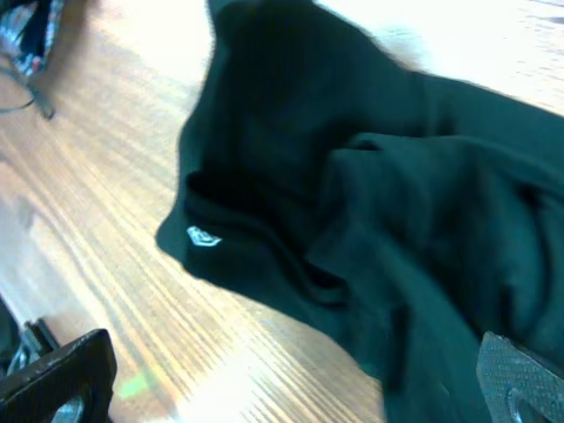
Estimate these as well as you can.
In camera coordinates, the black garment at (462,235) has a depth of 0.168 meters.
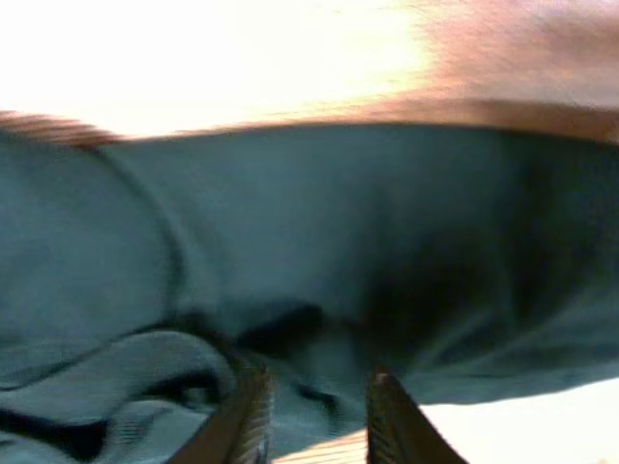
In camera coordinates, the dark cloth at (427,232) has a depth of 0.178 meters.
